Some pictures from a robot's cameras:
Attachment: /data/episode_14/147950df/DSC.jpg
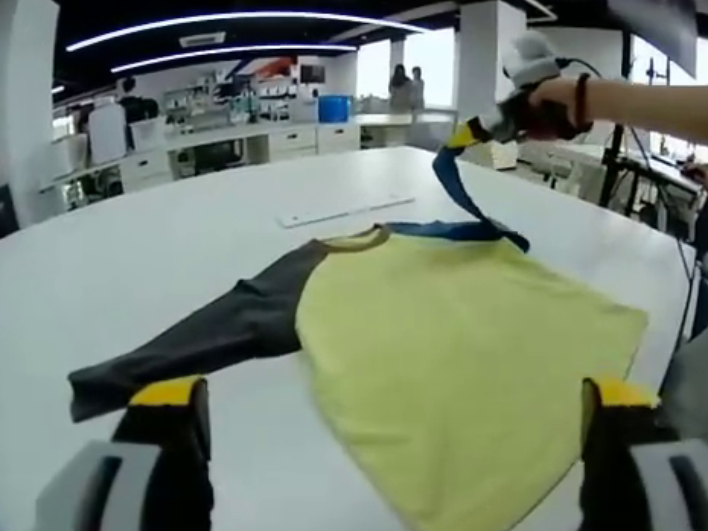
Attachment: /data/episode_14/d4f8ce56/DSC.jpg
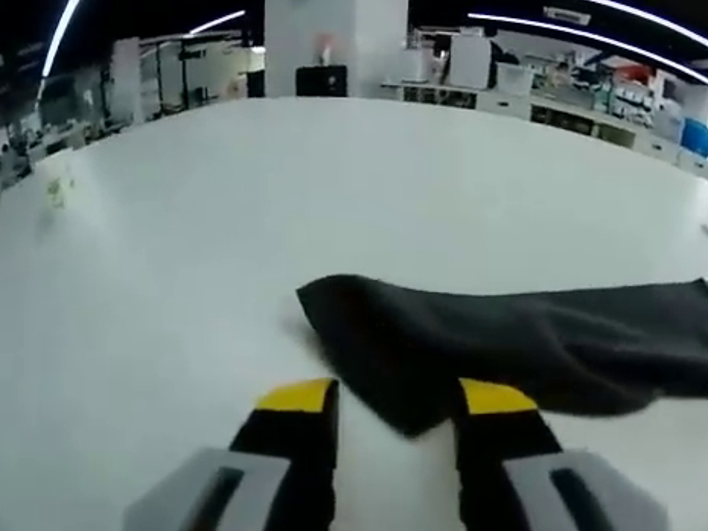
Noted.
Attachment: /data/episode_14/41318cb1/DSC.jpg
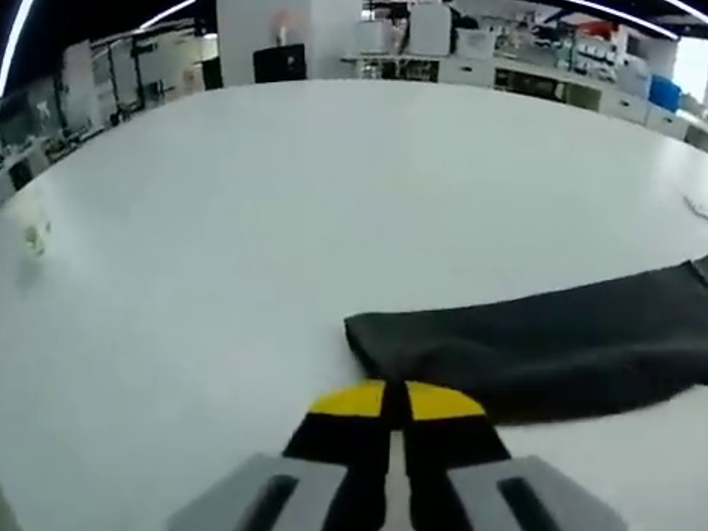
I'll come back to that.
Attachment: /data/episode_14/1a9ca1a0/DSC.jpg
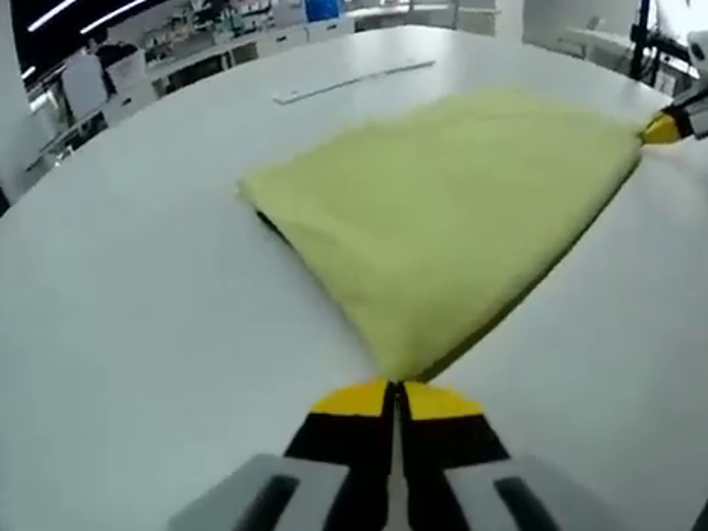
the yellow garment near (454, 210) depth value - 0.194m.
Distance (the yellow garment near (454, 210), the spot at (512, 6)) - 4.855m.
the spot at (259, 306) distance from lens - 0.178m.
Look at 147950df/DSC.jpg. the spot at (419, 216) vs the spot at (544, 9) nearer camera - The spot at (419, 216).
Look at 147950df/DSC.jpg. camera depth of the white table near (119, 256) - 0.485m.
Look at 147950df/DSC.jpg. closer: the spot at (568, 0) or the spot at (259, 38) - The spot at (568, 0).
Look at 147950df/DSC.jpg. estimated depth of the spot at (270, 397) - 0.253m.
